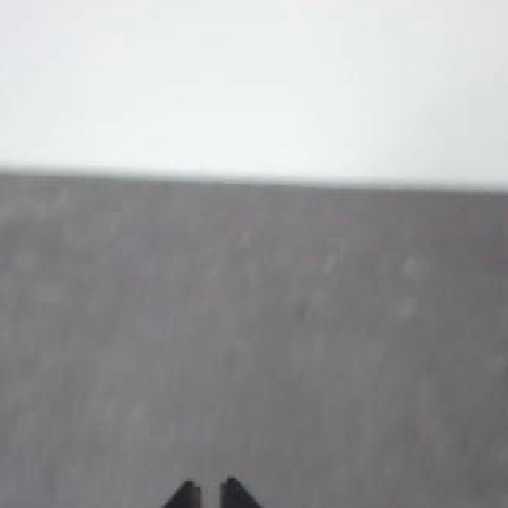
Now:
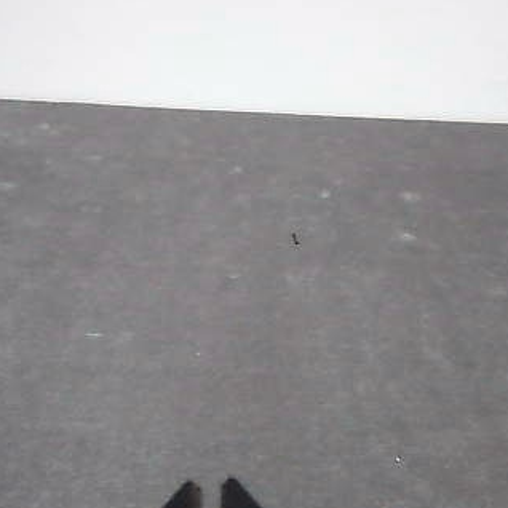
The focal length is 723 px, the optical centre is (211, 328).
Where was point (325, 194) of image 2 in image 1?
[330, 265]
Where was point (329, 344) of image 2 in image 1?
[332, 418]
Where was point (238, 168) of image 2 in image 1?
[247, 239]
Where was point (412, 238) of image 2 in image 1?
[414, 310]
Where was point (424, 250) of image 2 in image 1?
[424, 322]
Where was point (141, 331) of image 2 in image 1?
[153, 405]
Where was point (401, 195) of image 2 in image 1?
[403, 266]
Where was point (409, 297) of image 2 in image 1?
[409, 371]
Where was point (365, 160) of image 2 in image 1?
[369, 230]
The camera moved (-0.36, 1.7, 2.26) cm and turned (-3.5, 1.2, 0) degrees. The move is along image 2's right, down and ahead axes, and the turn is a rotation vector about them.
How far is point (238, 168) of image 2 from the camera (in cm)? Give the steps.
Same point in image 1: (247, 239)
Lens distortion: small
Corrected for the turn = (247, 239) rotated by (3.5, -1.2, 0) degrees = (232, 194)
Shift in y = 194 - 168 = 26 px
Pixels from centre = 194 - 328 = -134 px
Depth = (focal length * move down - pixels from centre * move ahead) / shift = (723 * 1.7 - (-134) * 2.26) / 26 = (1229.1 - (-302.84)) / 26 = 1531.94 / 26 = 58.9 cm
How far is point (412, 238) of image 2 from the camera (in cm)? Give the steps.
Same point in image 1: (414, 310)
Lens distortion: small
Corrected for the turn = (414, 310) rotated by (3.5, -1.2, 0) degrees = (398, 266)
Shift in y = 266 - 238 = 28 px
Pixels from centre = 266 - 328 = -62 px
Depth = (focal length * move down - pixels from centre * move ahead) / shift = (723 * 1.7 - (-62) * 2.26) / 28 = (1229.1 - (-140.12)) / 28 = 1369.22 / 28 = 48.9 cm
